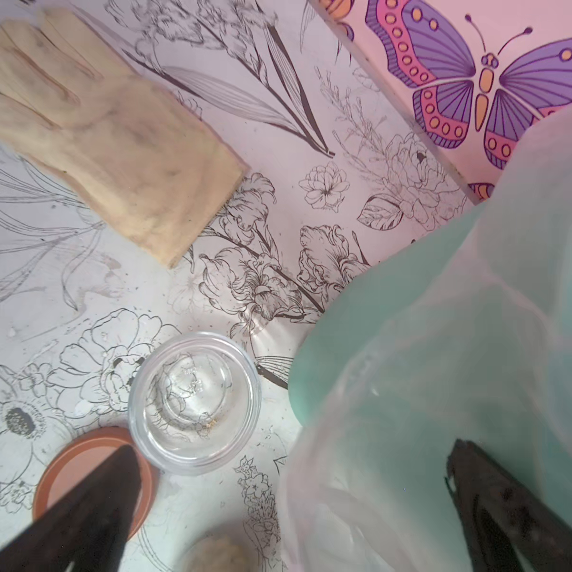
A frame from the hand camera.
- jaw tip to the brown lid near <95, 445> distance (cm): 22.8
